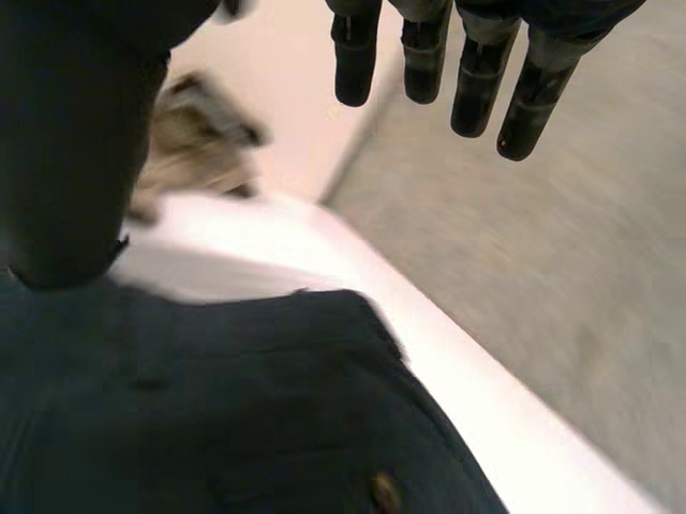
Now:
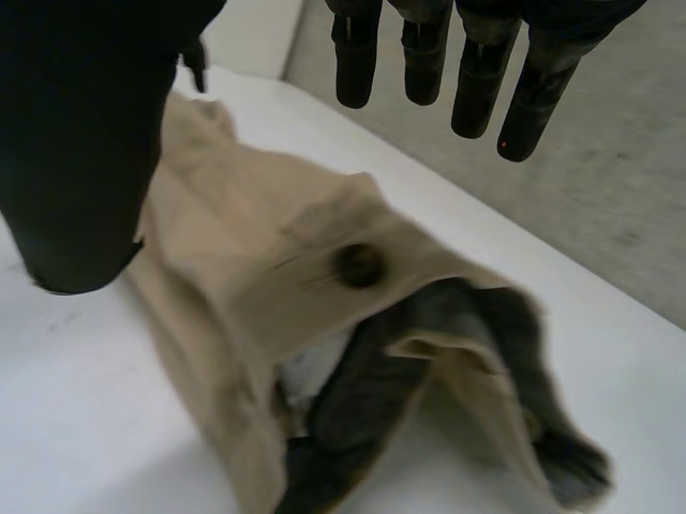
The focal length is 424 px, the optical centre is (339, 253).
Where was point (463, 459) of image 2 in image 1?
out of view
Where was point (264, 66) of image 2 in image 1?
[305, 188]
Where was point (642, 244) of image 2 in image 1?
out of view
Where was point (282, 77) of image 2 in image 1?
[322, 202]
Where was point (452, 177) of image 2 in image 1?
[486, 343]
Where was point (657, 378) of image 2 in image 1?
out of view
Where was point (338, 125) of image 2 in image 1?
[366, 260]
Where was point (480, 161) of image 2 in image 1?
[522, 331]
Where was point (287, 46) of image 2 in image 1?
[334, 174]
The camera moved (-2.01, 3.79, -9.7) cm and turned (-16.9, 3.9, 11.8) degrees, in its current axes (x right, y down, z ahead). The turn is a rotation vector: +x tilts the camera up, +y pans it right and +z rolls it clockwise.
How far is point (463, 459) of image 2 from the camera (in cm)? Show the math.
Match in image 1: out of view, so can't triangulate
Estimated depth ≈ 26.0 cm
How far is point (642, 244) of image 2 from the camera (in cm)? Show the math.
Match in image 1: out of view, so can't triangulate
Estimated depth ≈ 61.5 cm
